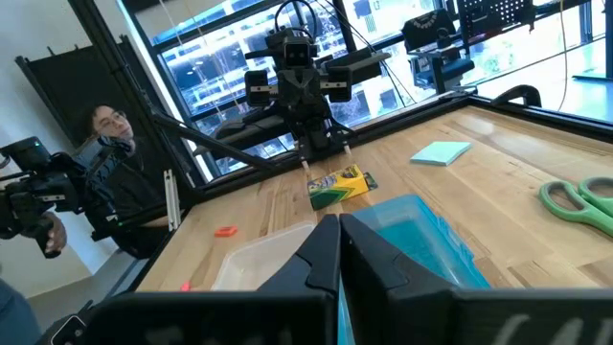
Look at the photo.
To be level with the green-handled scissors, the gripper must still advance 17.9cm.
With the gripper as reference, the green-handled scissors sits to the right.
